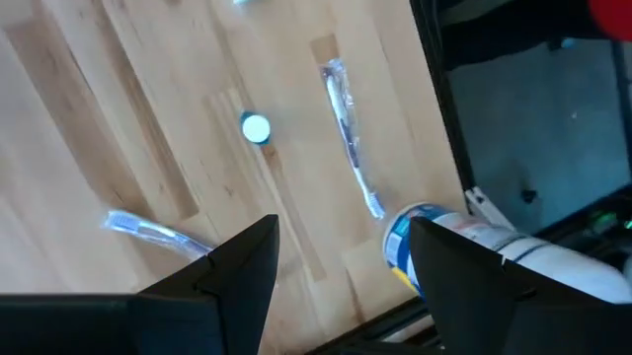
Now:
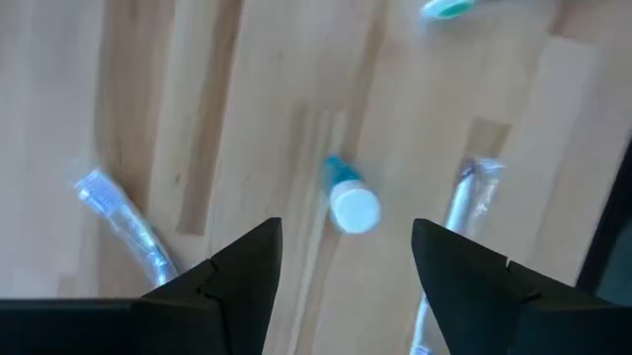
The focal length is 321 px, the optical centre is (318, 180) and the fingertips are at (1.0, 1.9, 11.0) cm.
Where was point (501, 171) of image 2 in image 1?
[344, 63]
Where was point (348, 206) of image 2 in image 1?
[253, 127]
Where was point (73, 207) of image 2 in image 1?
[111, 241]
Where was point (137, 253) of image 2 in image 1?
[166, 244]
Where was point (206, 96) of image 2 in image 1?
[144, 126]
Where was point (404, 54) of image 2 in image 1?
[243, 31]
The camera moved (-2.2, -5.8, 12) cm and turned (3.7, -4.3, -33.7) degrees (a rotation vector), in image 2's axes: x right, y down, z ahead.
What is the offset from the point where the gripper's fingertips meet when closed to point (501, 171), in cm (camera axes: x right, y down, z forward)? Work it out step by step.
Same point in image 1: (344, 63)
Lens distortion: small
Without the rotation = (344, 63) rotated by (-3.7, 4.3, 33.7) degrees = (421, 124)
Shift in x = 421 - 501 = -80 px
Pixels from centre = 421 - 318 = 103 px
Depth = (focal length * move right - pixels from centre * move ahead) / shift = (321 * (-2.2) - 103 * 12) / (-80) = (-706.2 - 1236) / (-80) = -1942.2 / (-80) = 24.3 cm
Right of the camera = (x - centre x) * depth / focal length = (501 - 318) * 24.3 / 321 = 13.9 cm
Down from the camera = (y - centre y) * depth / focal length = (171 - 180) * 24.3 / 321 = -0.7 cm
From the fingertips = (right, down, depth) - fingertips = (13.9, -0.7, 24.3) - (1.0, 1.9, 11.0) = (12.9, -2.6, 13.3) cm
Between the fingers? no
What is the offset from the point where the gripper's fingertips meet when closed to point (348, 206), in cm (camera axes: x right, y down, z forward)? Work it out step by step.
Same point in image 1: (253, 127)
Lens distortion: small
Without the rotation = (253, 127) rotated by (-3.7, 4.3, 33.7) degrees = (310, 128)
Shift in y = 128 - 206 = -78 px
Pixels from centre = 128 - 180 = -52 px
Depth = (focal length * move down - pixels from centre * move ahead) / shift = (321 * (-5.8) - (-52) * 12) / (-78) = (-1861.8 - (-624)) / (-78) = -1237.8 / (-78) = 15.9 cm
Right of the camera = (x - centre x) * depth / focal length = (348 - 318) * 15.9 / 321 = 1.5 cm
Down from the camera = (y - centre y) * depth / focal length = (206 - 180) * 15.9 / 321 = 1.3 cm
From the fingertips = (right, down, depth) - fingertips = (1.5, 1.3, 15.9) - (1.0, 1.9, 11.0) = (0.5, -0.6, 4.9) cm
Between the fingers? no
